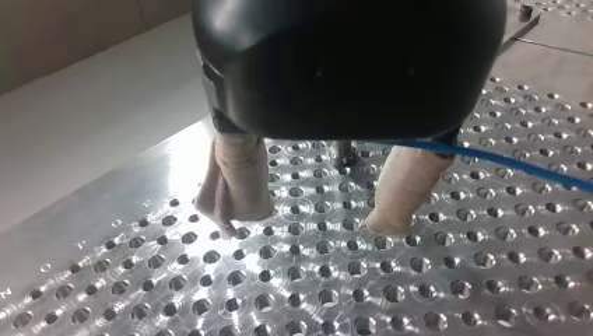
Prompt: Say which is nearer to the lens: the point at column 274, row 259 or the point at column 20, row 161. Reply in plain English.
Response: Of the point at column 274, row 259 and the point at column 20, row 161, nearest the camera position is the point at column 274, row 259.

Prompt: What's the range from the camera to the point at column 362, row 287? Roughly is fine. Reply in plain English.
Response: As far as I can tell, the point at column 362, row 287 is 19 cm from the camera.

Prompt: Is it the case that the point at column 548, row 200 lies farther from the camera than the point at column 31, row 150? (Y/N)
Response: N.

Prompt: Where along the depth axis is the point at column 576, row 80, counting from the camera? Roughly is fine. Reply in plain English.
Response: Measured from the camera, the point at column 576, row 80 is 29 cm away.

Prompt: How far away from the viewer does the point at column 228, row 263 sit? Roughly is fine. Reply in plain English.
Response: The distance between the camera and the point at column 228, row 263 comes out to 21 cm.

